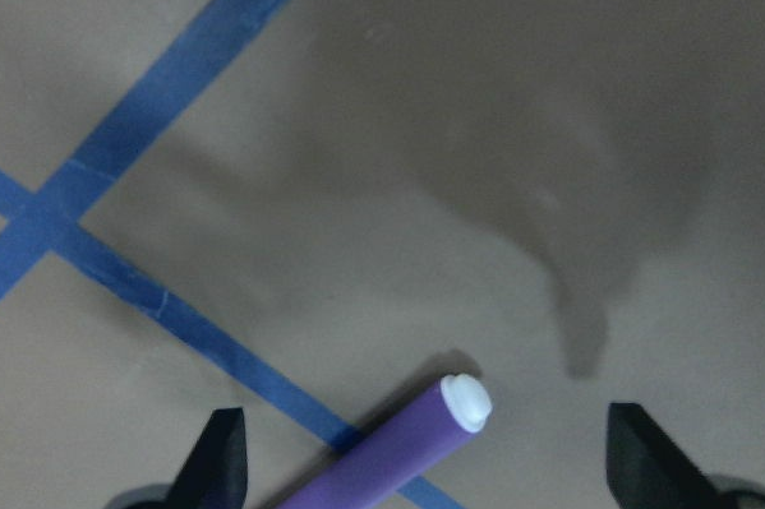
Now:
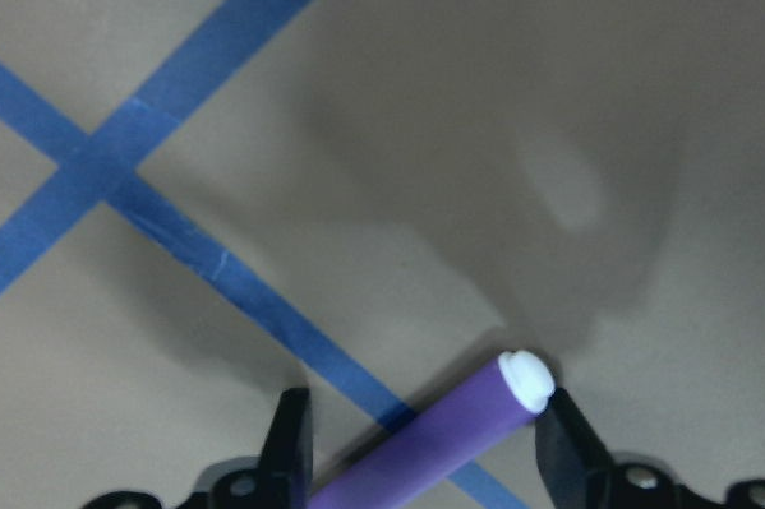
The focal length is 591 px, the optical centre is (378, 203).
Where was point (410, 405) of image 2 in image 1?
[358, 426]
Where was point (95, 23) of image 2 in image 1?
[31, 97]
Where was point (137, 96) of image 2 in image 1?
[74, 158]
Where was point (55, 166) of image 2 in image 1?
[5, 222]
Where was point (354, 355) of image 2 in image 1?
[295, 381]
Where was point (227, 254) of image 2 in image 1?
[168, 293]
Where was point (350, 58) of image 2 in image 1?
[263, 118]
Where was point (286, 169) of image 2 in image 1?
[215, 217]
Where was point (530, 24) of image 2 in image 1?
[422, 84]
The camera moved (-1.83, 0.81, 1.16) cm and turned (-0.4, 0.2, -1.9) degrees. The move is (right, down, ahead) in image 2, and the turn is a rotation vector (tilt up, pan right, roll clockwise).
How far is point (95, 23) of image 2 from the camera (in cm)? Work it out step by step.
In image 1: (31, 97)
Lens distortion: small
With the camera's turn undone = (31, 97) rotated by (0.4, -0.2, 1.9) degrees = (32, 81)
Disparity in x = 32 - 95 = -63 px
Pixels from centre = 32 - 378 = -346 px
Depth = (focal length * move right - pixels from centre * move ahead) / disparity = (591 * (-1.83) - (-346) * 1.16) / (-63) = (-1081.53 - (-401.36)) / (-63) = -680.17 / (-63) = 10.8 cm
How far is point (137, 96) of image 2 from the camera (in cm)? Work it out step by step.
In image 1: (74, 158)
Lens distortion: small
With the camera's turn undone = (74, 158) rotated by (0.4, -0.2, 1.9) degrees = (73, 144)
Disparity in x = 73 - 137 = -64 px
Pixels from centre = 73 - 378 = -305 px
Depth = (focal length * move right - pixels from centre * move ahead) / disparity = (591 * (-1.83) - (-305) * 1.16) / (-64) = (-1081.53 - (-353.8)) / (-64) = -727.73 / (-64) = 11.4 cm
